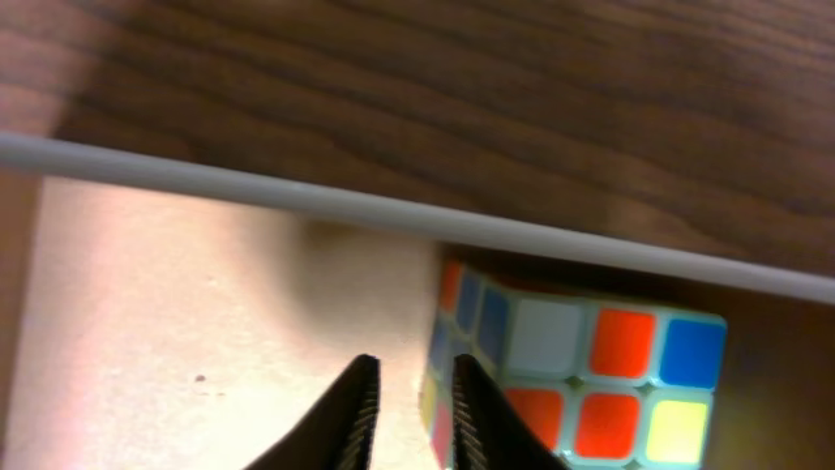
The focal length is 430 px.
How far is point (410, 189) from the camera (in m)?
0.144
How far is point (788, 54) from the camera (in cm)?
16.7
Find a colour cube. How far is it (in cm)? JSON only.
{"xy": [602, 363], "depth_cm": 9.7}
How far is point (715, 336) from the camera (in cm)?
10.2
